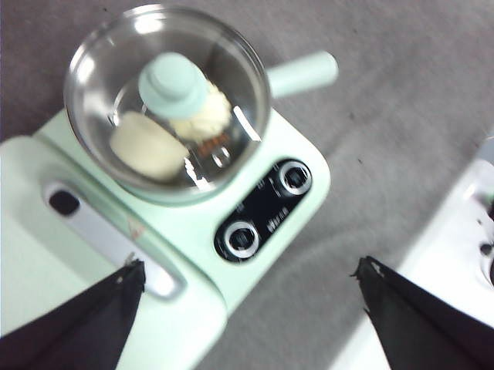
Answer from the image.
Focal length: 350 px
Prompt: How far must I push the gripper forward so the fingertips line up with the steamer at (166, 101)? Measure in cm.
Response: 14.8

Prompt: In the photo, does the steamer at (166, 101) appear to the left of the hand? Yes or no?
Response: Yes.

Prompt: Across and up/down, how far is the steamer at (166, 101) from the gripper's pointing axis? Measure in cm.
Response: 6.2 left, then 4.0 up

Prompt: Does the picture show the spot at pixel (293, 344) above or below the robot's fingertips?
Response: Below.

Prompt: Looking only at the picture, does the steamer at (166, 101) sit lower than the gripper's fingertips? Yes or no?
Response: No.

